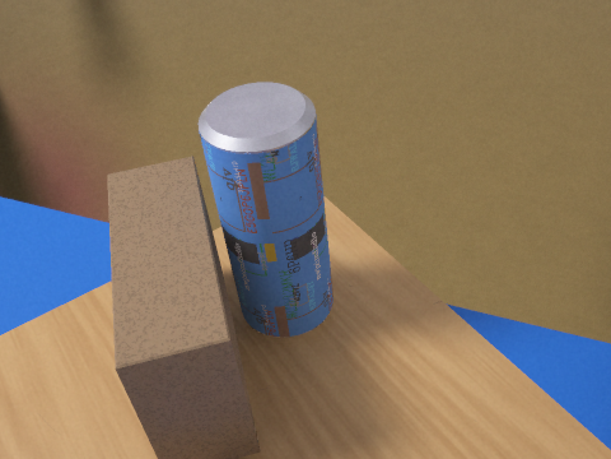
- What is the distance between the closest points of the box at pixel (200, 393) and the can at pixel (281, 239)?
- 0.006 metres.
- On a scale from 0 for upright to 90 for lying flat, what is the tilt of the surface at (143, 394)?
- 0 deg.
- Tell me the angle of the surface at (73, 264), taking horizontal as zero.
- 0 deg.
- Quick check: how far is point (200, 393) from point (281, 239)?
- 0.081 metres.
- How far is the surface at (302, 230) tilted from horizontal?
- 90 deg.
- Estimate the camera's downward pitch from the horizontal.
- 43 deg.
